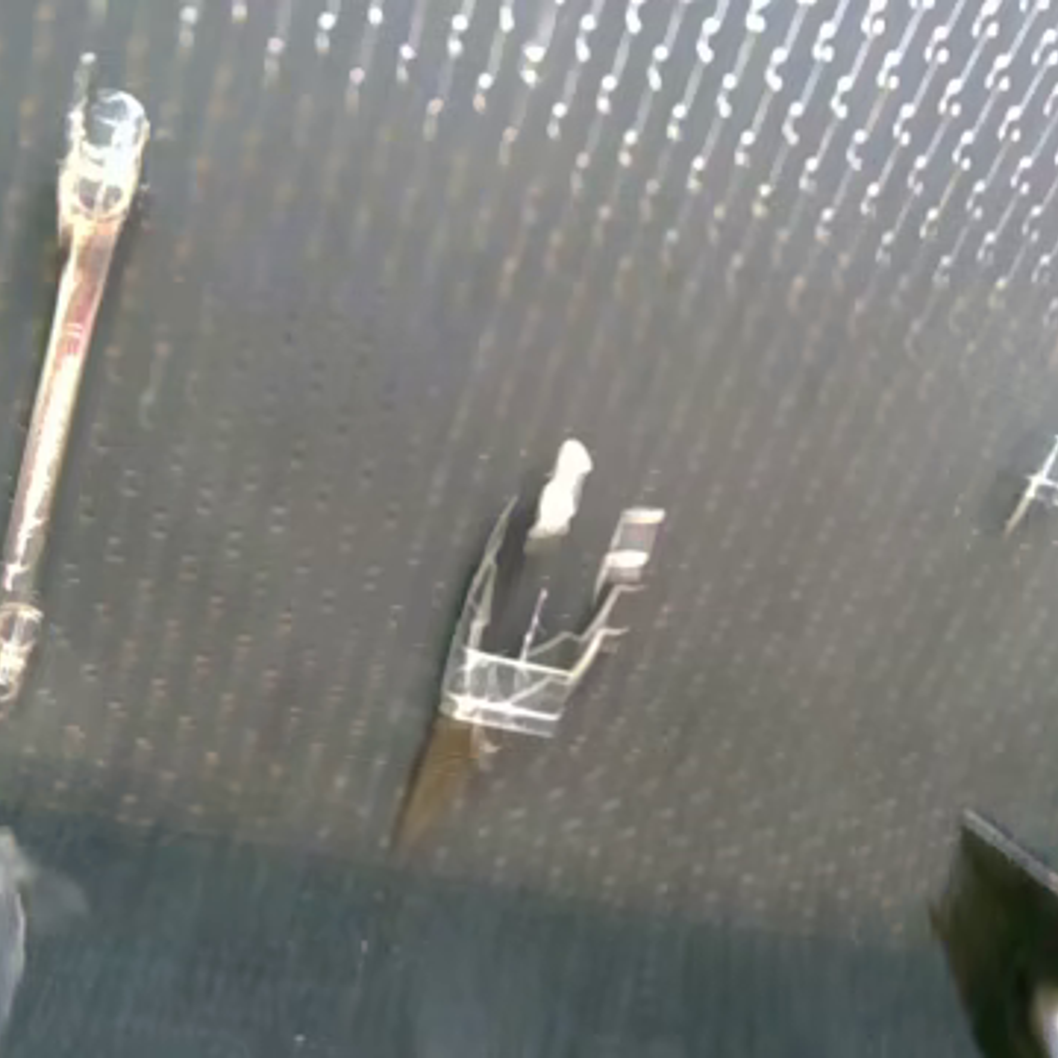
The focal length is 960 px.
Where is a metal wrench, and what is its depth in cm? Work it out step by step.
Pixel: (45, 415)
Endpoints: (11, 702), (114, 90)
Size in the image = √((114 - 11)² + (702 - 90)²) = 621 px
Real size ≈ 21.7 cm
Depth = focal length · real size / size in the image = 960 · 21.7 / 621 = 33.5 cm
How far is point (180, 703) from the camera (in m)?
0.37
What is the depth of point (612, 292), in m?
0.33
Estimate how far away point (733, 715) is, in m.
0.40
